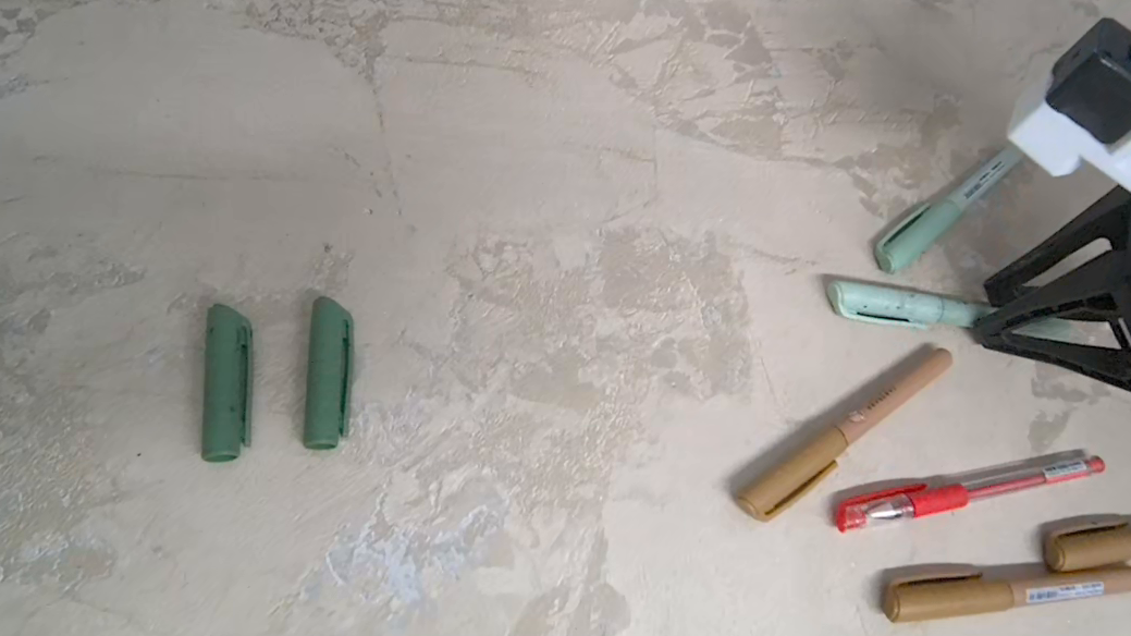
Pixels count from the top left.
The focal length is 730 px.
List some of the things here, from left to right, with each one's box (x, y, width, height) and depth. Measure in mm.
- dark green pen cap: [201, 304, 52, 158], 290 mm
- dark green pen cap: [303, 296, 50, 154], 294 mm
- brown marker: [736, 347, 216, 174], 314 mm
- red pen: [836, 454, 270, 79], 327 mm

